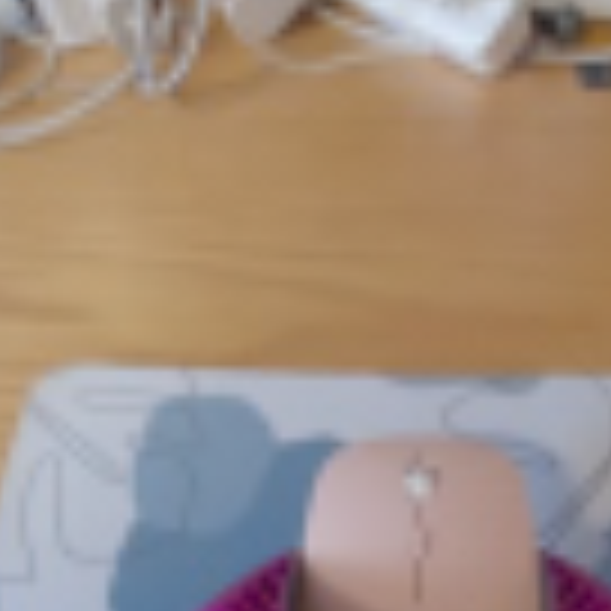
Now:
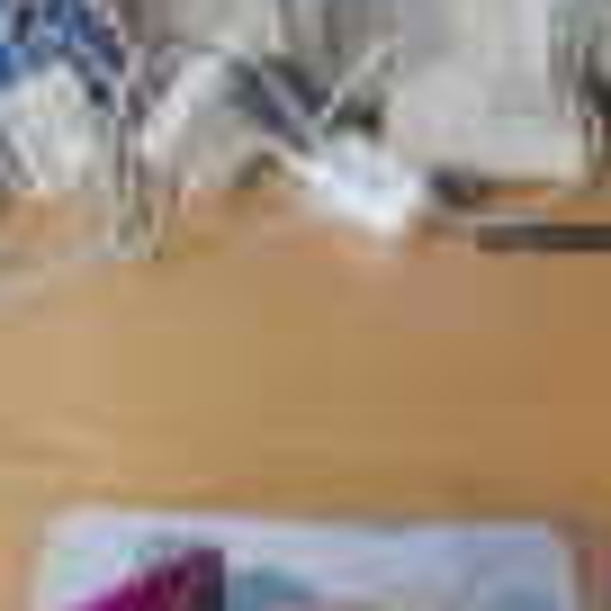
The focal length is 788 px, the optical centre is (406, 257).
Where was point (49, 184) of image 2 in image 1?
[70, 31]
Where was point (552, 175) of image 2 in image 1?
out of view
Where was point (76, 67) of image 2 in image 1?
out of view
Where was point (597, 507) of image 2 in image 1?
out of view
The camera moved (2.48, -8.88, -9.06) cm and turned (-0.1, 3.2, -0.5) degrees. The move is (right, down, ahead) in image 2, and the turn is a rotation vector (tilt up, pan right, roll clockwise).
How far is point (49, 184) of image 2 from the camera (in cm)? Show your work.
In image 1: (70, 31)
Lens distortion: too large to triangulate
Depth by eye ≈ 51.9 cm
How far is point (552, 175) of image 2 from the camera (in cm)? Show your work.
In image 1: out of view, so can't triangulate
Depth by eye ≈ 55.2 cm
